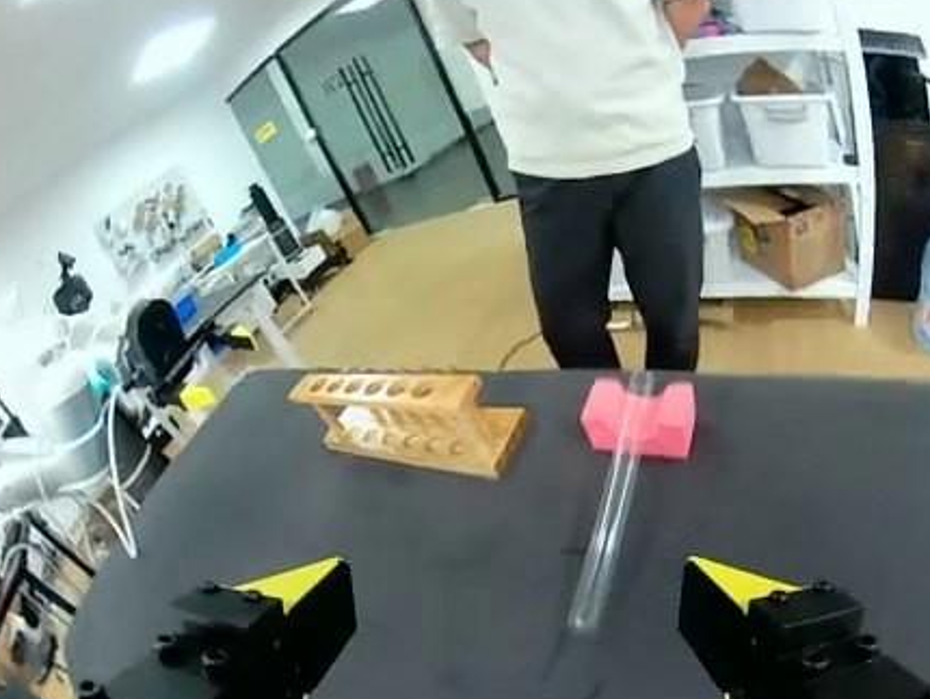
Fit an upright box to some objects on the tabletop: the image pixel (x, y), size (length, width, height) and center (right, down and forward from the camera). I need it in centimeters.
1. pink foam block: [662, 425]; [8.3, 4.5, 3.9]; [13.6, 5.3, 32.8] cm

